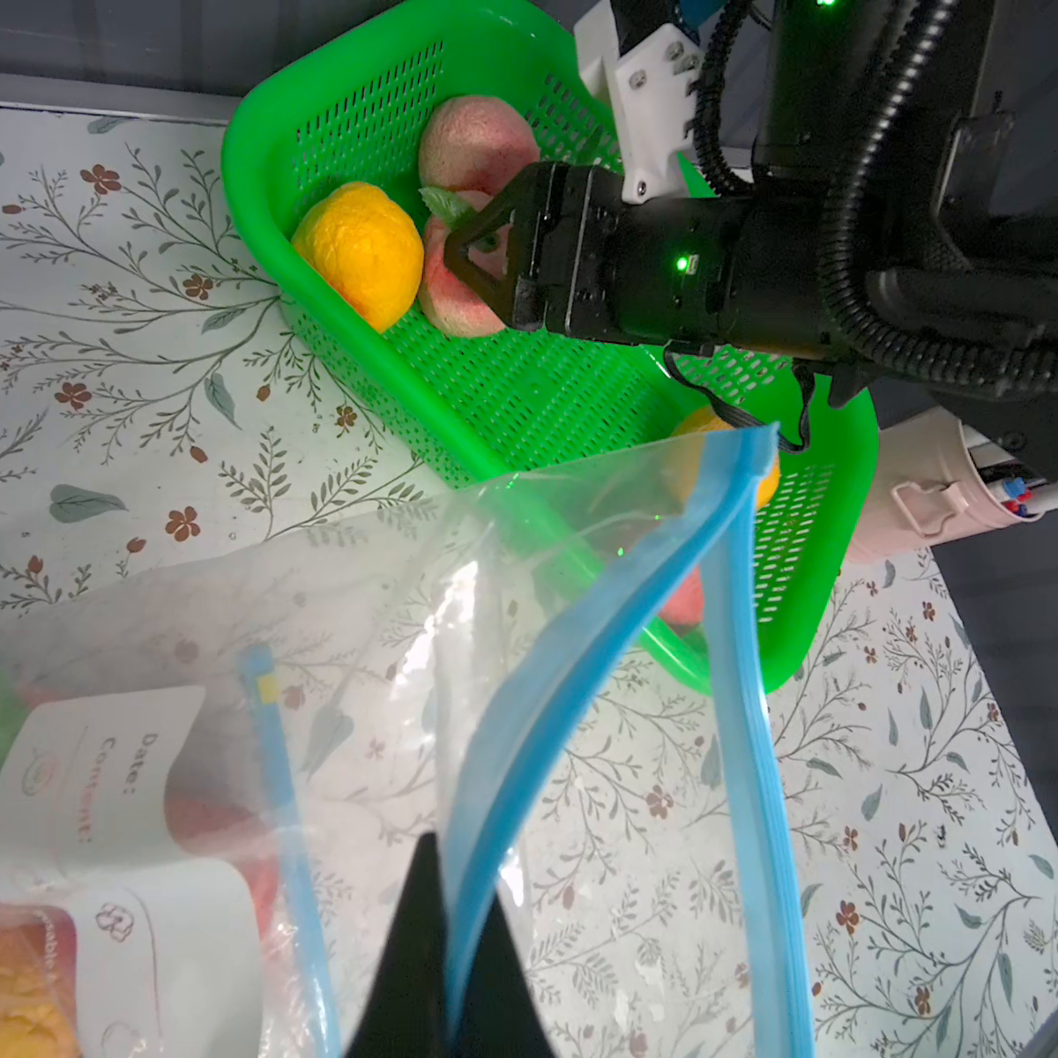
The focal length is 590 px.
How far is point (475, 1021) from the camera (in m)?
0.061
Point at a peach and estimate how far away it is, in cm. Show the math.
Pixel: (475, 141)
Opposite edges: (422, 137), (540, 152)
Apparent span = √((540 − 422)² + (152 − 137)²) = 119 px
Physical span ≈ 7.0 cm
Distance from the camera = focal length × physical span / apparent span = 590 × 7.0 / 119 = 34.7 cm
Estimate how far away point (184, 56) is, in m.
0.353
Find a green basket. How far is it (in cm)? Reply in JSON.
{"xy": [510, 402], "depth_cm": 38.7}
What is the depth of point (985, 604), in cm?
55.6
